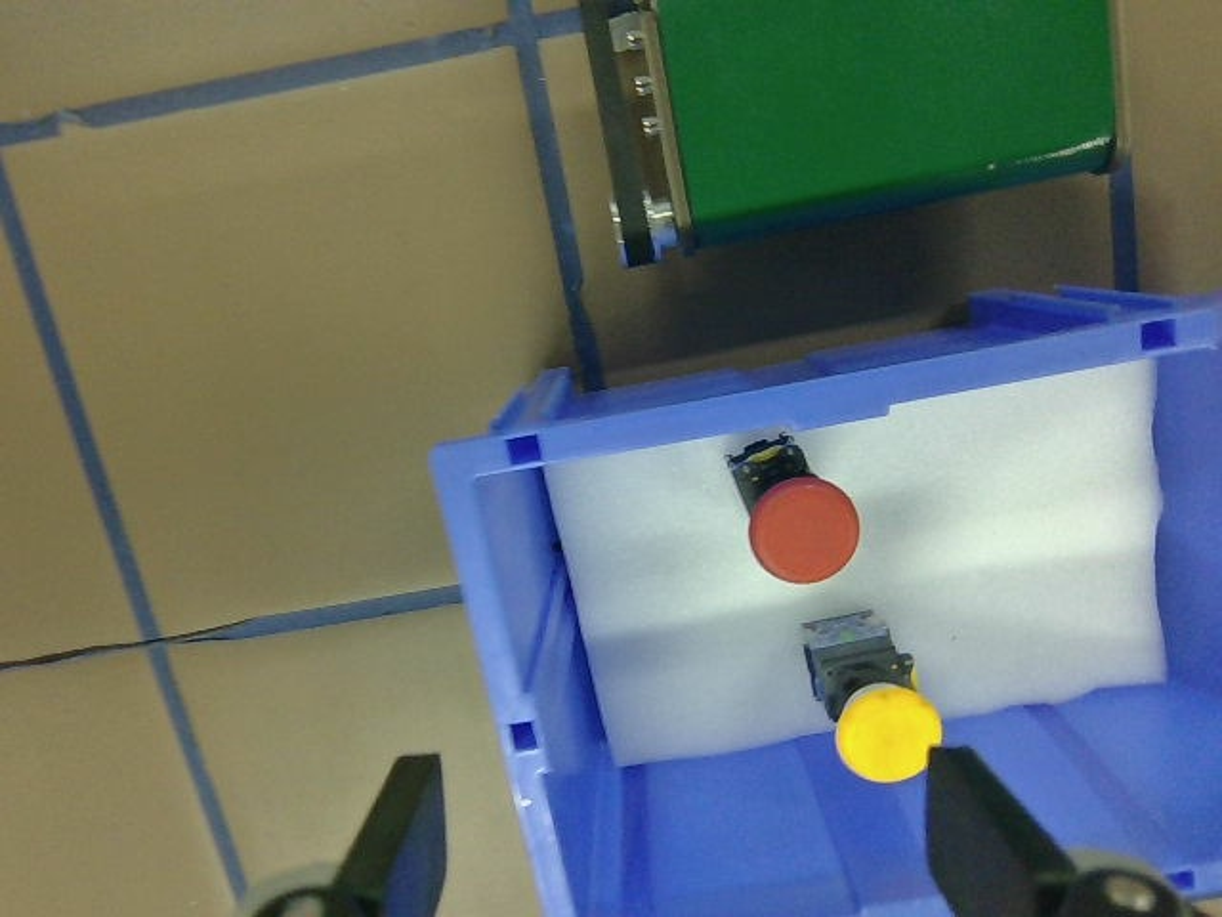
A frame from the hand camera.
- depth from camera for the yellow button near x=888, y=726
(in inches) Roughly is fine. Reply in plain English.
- Its depth is about 13 in.
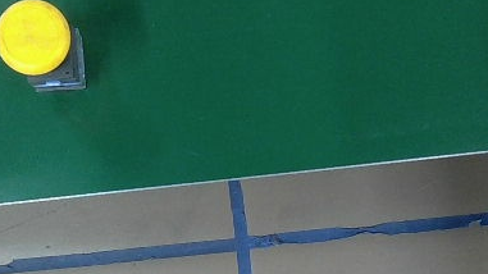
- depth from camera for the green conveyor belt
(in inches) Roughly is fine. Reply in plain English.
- Its depth is about 15 in.
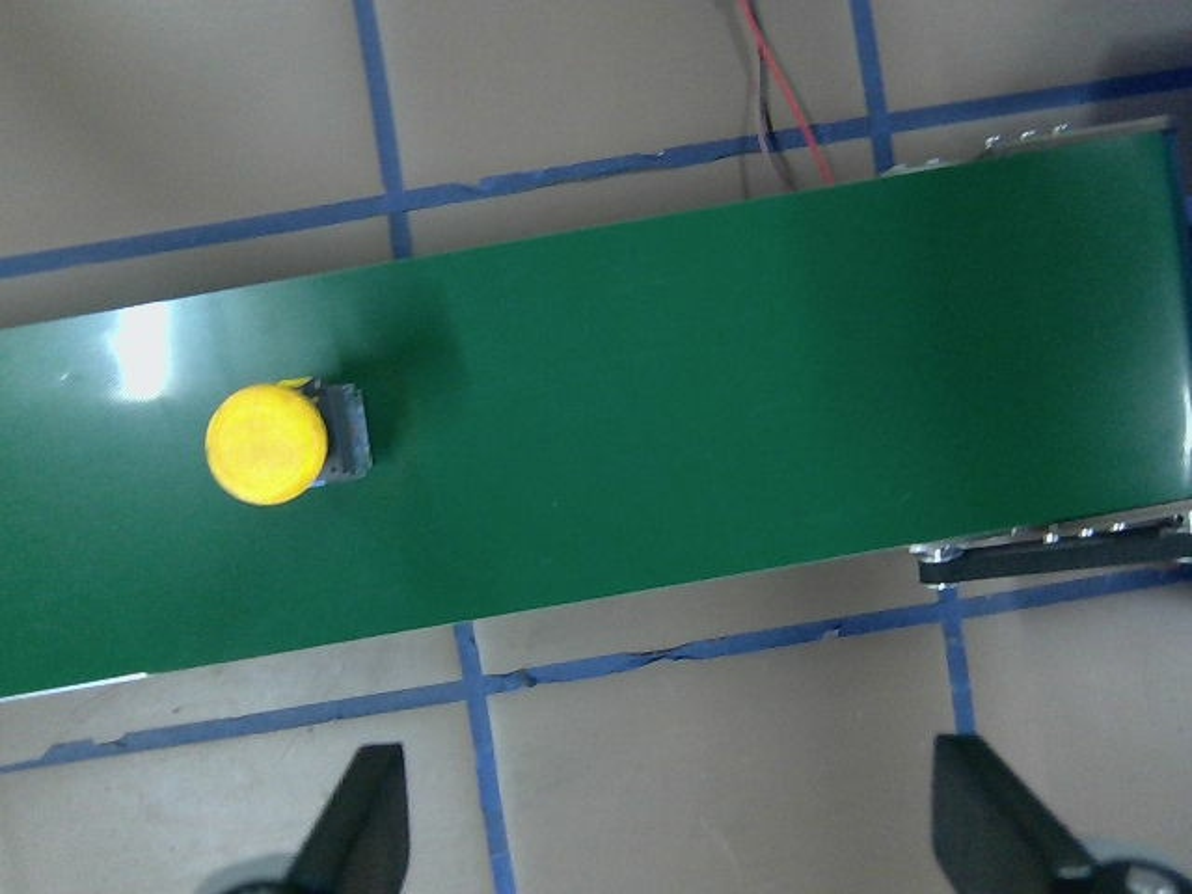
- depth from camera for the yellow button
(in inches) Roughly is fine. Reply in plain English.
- Its depth is about 12 in.
